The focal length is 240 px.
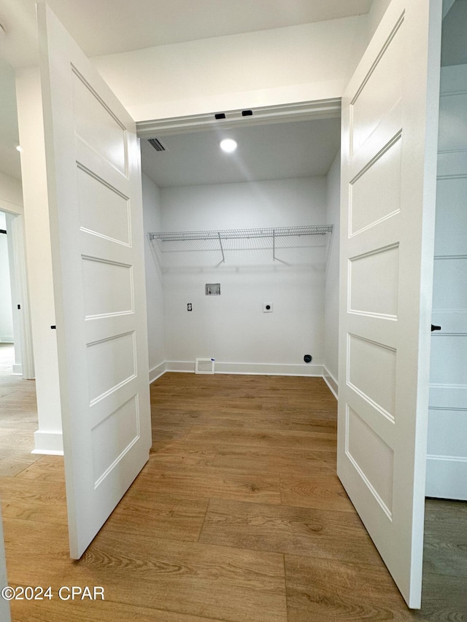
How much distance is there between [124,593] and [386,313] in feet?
4.51

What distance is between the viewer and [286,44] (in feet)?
4.28

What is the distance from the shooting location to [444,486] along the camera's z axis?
4.06 ft

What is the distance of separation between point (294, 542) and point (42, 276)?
2013 millimetres

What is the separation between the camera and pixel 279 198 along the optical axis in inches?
118

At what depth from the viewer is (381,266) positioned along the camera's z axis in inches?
38.0

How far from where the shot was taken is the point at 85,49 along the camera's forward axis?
1424 mm

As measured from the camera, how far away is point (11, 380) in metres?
3.15

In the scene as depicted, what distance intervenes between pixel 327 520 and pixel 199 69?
242 centimetres

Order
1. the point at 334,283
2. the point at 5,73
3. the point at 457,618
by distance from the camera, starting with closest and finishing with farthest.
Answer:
the point at 457,618
the point at 5,73
the point at 334,283

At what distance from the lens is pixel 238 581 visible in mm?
883

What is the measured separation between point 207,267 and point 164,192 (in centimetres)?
114

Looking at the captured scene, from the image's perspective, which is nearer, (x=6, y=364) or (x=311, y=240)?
(x=311, y=240)

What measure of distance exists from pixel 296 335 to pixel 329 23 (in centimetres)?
258

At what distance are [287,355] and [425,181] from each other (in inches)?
102

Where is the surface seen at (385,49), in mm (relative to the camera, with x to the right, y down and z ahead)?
(560, -961, 896)

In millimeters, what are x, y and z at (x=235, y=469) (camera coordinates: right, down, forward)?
(11, 955, 1470)

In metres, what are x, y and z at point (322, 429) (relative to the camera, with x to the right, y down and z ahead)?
(0.69, 0.92, 1.89)

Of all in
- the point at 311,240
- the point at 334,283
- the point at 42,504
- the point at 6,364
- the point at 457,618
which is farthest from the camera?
the point at 6,364

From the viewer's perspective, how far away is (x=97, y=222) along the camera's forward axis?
1.08 m

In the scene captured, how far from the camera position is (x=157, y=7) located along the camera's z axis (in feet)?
3.98

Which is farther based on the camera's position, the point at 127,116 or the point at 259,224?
the point at 259,224

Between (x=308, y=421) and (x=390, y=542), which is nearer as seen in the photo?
(x=390, y=542)
